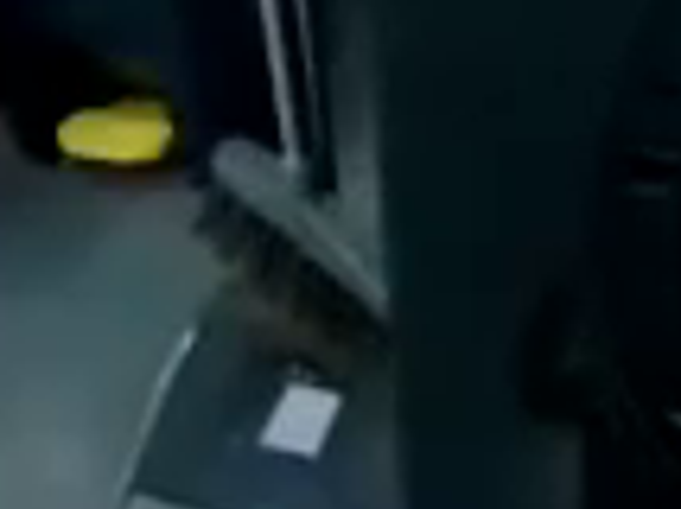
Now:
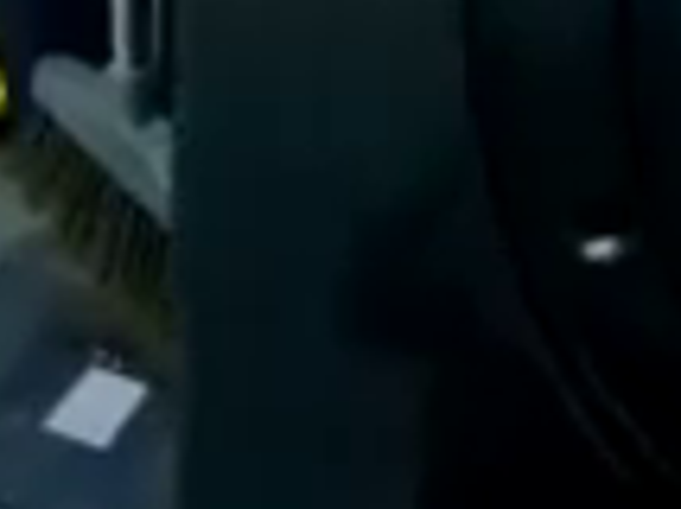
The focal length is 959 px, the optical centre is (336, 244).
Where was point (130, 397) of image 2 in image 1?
[328, 407]
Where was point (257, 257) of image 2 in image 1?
[459, 437]
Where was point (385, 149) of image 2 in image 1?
[543, 385]
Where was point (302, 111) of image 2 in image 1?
[485, 364]
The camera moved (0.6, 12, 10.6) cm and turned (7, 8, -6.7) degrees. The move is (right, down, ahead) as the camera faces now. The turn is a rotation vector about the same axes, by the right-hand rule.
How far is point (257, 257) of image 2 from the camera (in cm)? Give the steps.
Same point in image 1: (459, 437)
Lens distortion: small
Without the rotation = (459, 437) rotated by (-7, -8, 6.7) degrees = (295, 566)
Shift in y = 566 - 257 = 309 px
Pixels from centre = 566 - 244 = 322 px
Depth = (focal length * move down - pixels from centre * move ahead) / shift = (959 * 12 - 322 * 10.6) / 309 = (11508 - 3413.2) / 309 = 8094.8 / 309 = 26.2 cm
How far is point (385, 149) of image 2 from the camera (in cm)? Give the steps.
Same point in image 1: (543, 385)
Lens distortion: small
Without the rotation = (543, 385) rotated by (-7, -8, 6.7) degrees = (385, 519)
Shift in y = 519 - 149 = 370 px
Pixels from centre = 519 - 244 = 275 px
Depth = (focal length * move down - pixels from centre * move ahead) / shift = (959 * 12 - 275 * 10.6) / 370 = (11508 - 2915) / 370 = 8593 / 370 = 23.2 cm
